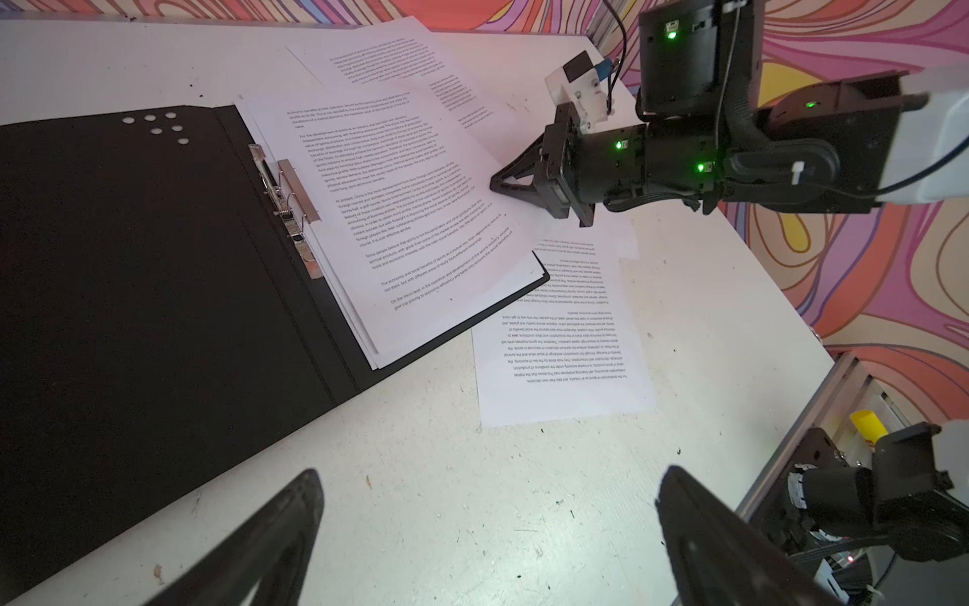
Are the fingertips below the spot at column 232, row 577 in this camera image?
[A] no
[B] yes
A

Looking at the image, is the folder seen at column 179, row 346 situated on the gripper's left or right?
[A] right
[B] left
B

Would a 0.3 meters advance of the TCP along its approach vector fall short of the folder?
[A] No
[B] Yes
A

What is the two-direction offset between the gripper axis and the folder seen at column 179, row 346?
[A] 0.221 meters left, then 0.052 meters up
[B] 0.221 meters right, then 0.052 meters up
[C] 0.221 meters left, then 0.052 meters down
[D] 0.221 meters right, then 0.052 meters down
C

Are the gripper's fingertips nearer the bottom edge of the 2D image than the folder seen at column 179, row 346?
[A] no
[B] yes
B

